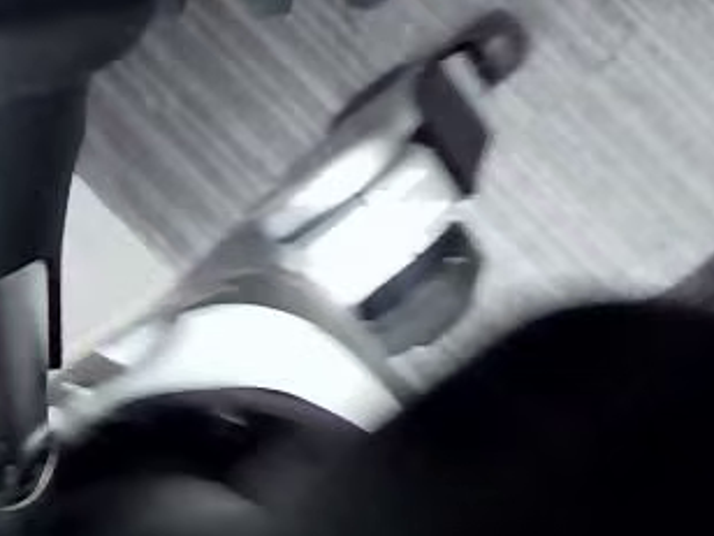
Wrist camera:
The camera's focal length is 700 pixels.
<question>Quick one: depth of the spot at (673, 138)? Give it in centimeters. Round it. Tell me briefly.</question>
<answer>About 62 centimetres.</answer>
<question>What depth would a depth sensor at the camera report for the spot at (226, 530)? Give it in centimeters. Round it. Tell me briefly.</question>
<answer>The camera is 10 centimetres from the spot at (226, 530).</answer>
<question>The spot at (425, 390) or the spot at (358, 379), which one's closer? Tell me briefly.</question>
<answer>The closer one is the spot at (425, 390).</answer>
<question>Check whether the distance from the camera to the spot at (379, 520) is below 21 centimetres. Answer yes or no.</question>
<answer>Yes</answer>
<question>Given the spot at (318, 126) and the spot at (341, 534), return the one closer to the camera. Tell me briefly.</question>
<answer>Going with the spot at (341, 534).</answer>
